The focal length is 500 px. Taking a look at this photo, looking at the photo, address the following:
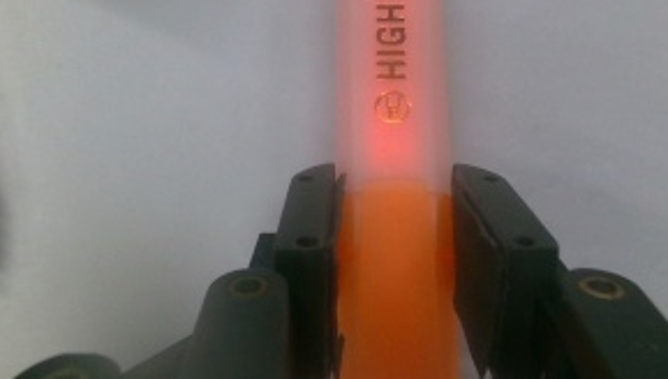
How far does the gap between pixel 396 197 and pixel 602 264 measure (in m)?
0.06

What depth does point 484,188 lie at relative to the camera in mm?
87

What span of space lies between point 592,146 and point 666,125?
20mm

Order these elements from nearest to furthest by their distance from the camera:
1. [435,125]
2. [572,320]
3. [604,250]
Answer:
1. [572,320]
2. [435,125]
3. [604,250]

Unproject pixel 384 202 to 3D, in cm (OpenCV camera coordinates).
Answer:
(0.8, 0.2, 8.2)

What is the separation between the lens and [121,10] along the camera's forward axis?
141mm

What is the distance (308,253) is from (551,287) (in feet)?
0.11

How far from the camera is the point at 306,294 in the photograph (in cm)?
7.3

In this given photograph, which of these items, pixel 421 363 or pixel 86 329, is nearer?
pixel 421 363

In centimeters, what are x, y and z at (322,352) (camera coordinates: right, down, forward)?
(-0.2, 2.4, 7.5)

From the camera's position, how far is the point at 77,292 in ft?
0.39

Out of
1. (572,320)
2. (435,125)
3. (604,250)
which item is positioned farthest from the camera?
(604,250)

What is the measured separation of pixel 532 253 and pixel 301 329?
0.04 meters

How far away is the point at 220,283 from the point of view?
70 millimetres

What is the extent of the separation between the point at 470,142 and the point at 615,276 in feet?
0.20

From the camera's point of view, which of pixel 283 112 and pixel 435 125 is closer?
pixel 435 125

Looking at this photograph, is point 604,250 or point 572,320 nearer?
point 572,320

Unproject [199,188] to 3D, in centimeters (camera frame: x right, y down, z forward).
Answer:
(-3.3, 0.0, 12.5)

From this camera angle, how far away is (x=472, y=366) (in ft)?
0.33

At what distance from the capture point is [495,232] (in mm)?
73

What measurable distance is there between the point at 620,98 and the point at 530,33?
29mm

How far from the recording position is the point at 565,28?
0.13 m

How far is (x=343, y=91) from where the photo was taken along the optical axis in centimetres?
9.1
